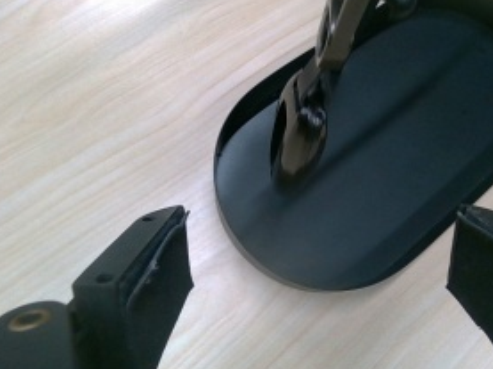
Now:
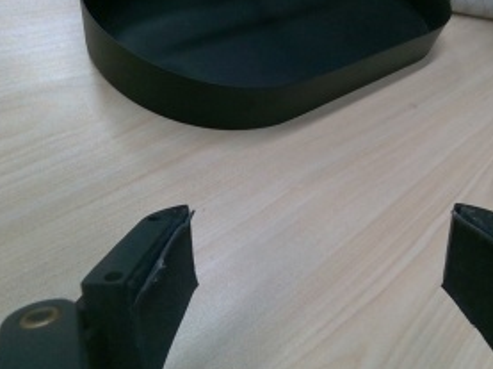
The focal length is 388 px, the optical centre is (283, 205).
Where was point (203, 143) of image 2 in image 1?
[321, 310]
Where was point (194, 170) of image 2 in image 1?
[317, 340]
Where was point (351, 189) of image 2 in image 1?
[438, 339]
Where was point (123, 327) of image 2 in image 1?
on the gripper
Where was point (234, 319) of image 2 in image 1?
out of view
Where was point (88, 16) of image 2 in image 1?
[229, 229]
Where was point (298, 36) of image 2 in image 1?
[396, 150]
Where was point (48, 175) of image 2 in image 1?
[220, 363]
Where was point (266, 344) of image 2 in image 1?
out of view
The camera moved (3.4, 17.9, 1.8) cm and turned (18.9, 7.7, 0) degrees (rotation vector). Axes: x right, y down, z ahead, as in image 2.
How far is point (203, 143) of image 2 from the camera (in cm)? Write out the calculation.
Match in image 1: (321, 310)
Lens distortion: small
Corrected for the turn = (321, 310) rotated by (-18.9, -7.7, 0) degrees = (270, 466)
Parallax in y = 466 - 143 = 323 px
Pixels from centre = 466 - 205 = 261 px
Depth = (focal length * move down - pixels from centre * move ahead) / parallax = (388 * 17.9 - 261 * 1.8) / 323 = (6945.2 - 469.8) / 323 = 6475.4 / 323 = 20.0 cm
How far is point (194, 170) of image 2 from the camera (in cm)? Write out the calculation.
Match in image 1: (317, 340)
Lens distortion: small
Corrected for the turn = (317, 340) rotated by (-18.9, -7.7, 0) degrees = (266, 508)
Parallax in y = 508 - 170 = 338 px
Pixels from centre = 508 - 205 = 303 px
Depth = (focal length * move down - pixels from centre * move ahead) / parallax = (388 * 17.9 - 303 * 1.8) / 338 = (6945.2 - 545.4) / 338 = 6399.8 / 338 = 18.9 cm
